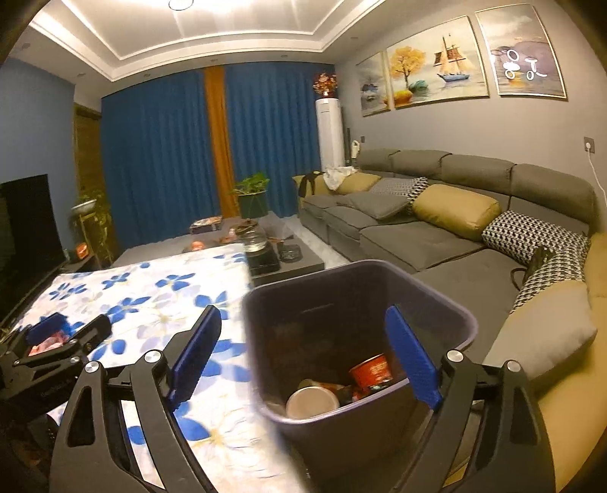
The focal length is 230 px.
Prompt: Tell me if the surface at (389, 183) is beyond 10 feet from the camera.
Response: No

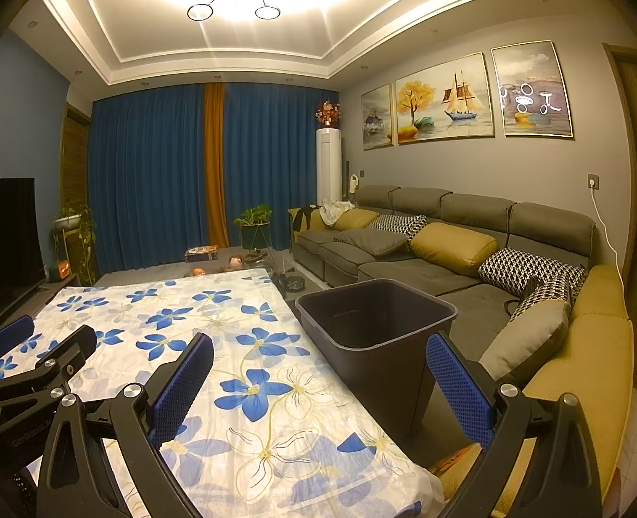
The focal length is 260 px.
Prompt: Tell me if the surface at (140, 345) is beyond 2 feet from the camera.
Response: No

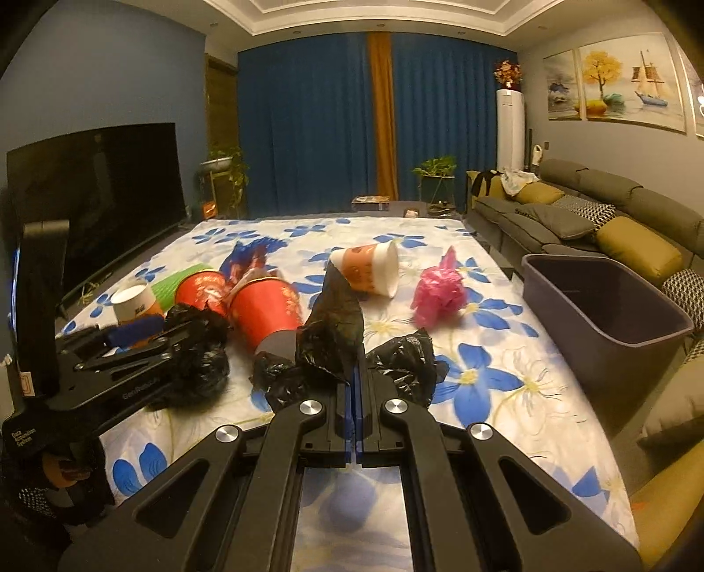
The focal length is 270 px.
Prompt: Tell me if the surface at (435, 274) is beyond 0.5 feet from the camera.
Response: Yes

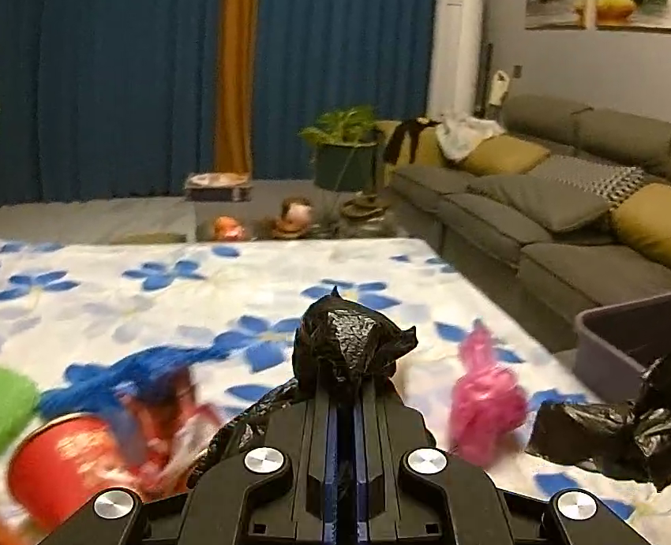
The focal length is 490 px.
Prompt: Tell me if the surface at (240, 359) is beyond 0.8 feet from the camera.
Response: Yes

